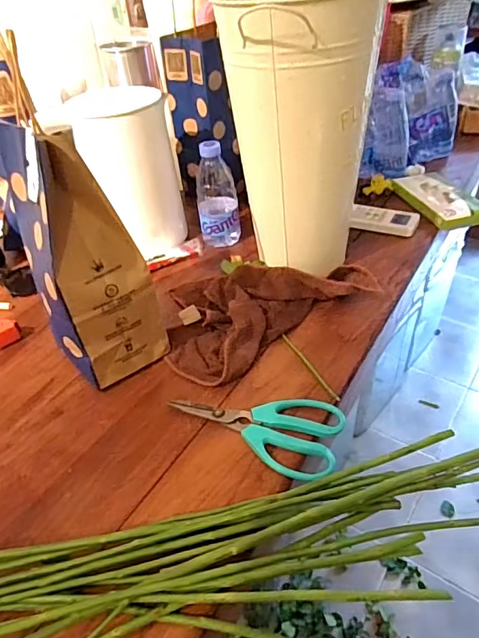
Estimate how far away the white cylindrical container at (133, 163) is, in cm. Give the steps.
Opposite edges: (115, 86), (147, 260)
True size parallel to the image plane ≈ 27.4 cm
Apparent size = √((147 − 115)² + (260 − 86)²) = 177 px
Focal length ≈ 470 px
Distance from the camera = focal length × true size ÷ apparent size = 470 × 27.4 ÷ 177 = 72.8 cm
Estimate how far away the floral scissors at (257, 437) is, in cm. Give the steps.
Opposite edges: (174, 408), (338, 408)
True size parallel to the image plane ≈ 16.9 cm
Apparent size = 338 − 174 = 164 px
Distance from the camera = focal length × true size ÷ apparent size = 470 × 16.9 ÷ 164 = 48.4 cm
